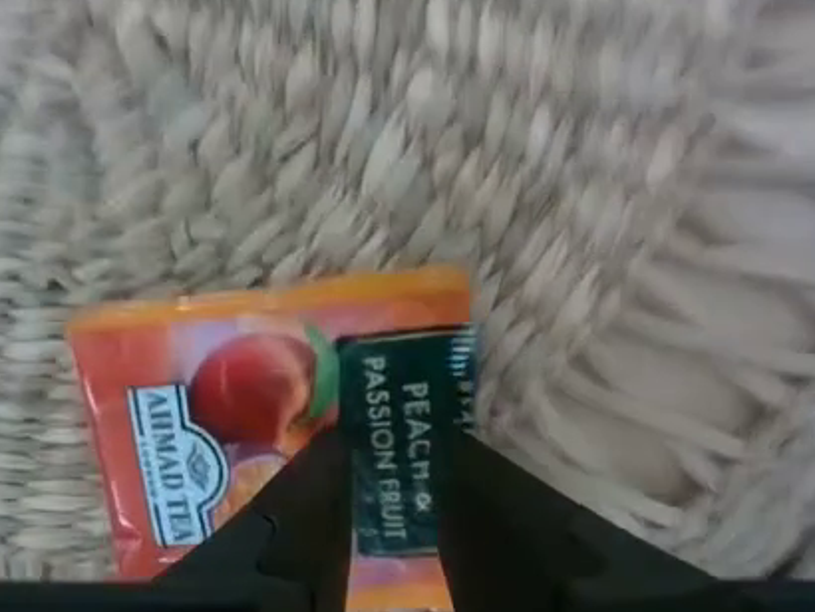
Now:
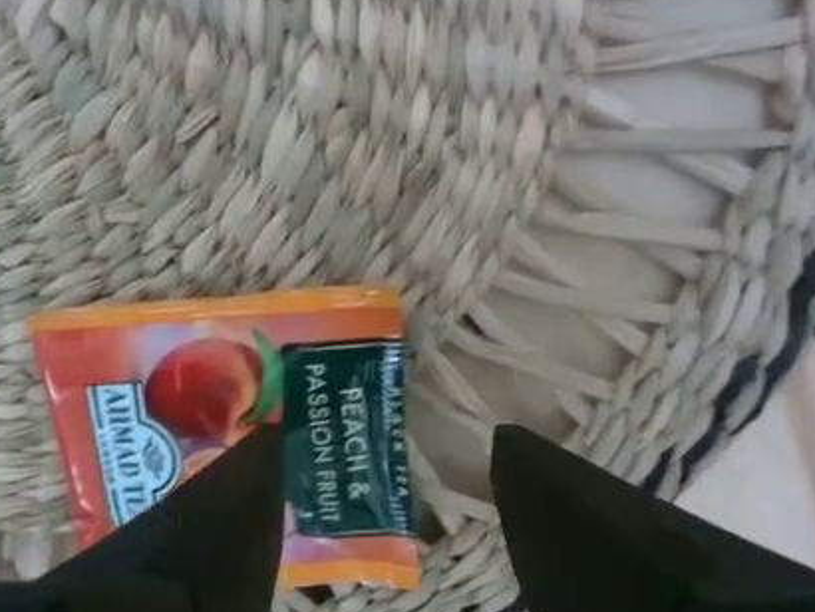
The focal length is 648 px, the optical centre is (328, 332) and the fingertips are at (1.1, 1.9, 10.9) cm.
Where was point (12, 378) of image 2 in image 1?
[78, 399]
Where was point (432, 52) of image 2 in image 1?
[557, 66]
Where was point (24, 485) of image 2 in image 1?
[80, 516]
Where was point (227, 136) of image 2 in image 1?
[326, 150]
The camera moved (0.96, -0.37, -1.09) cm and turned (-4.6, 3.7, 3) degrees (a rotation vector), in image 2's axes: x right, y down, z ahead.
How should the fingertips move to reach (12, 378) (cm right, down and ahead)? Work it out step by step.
In image 1: (78, 399)
Lens distortion: small
Without the rotation = (78, 399) rotated by (4.6, -3.7, -3) degrees = (33, 362)
Shift in x = 33 − 12 = 21 px
Pixels from centre = 33 − 328 = -295 px
Depth = (focal length × move right − pixels from centre × move ahead) / shift = (648 × 0.96 − (-295) × (-1.09)) / 21 = (622.08 − 321.55) / 21 = 300.53 / 21 = 14.3 cm
Right of the camera = (x − centre x) × depth / focal length = (12 − 328) × 14.3 / 648 = -7.0 cm
Down from the camera = (y − centre y) × depth / focal length = (378 − 332) × 14.3 / 648 = 1.0 cm
From the fingertips = (right, down, depth) − fingertips = (-7.0, 1.0, 14.3) − (1.1, 1.9, 10.9) = (-8.1, -0.9, 3.4) cm
Would closing now pinch that exact spot? no
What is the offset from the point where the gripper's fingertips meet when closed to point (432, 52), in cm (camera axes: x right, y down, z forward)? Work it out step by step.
In image 1: (557, 66)
Lens distortion: small
Without the rotation = (557, 66) rotated by (4.6, -3.7, -3) degrees = (503, -2)
Shift in x = 503 − 432 = 71 px
Pixels from centre = 503 − 328 = 175 px
Depth = (focal length × move right − pixels from centre × move ahead) / shift = (648 × 0.96 − 175 × (-1.09)) / 71 = (622.08 − (-190.75)) / 71 = 812.83 / 71 = 11.4 cm
Right of the camera = (x − centre x) × depth / focal length = (432 − 328) × 11.4 / 648 = 1.8 cm
Down from the camera = (y − centre y) × depth / focal length = (52 − 332) × 11.4 / 648 = -4.9 cm
From the fingertips = (right, down, depth) − fingertips = (1.8, -4.9, 11.4) − (1.1, 1.9, 10.9) = (0.7, -6.8, 0.5) cm
Would closing now pinch that exact spot? no
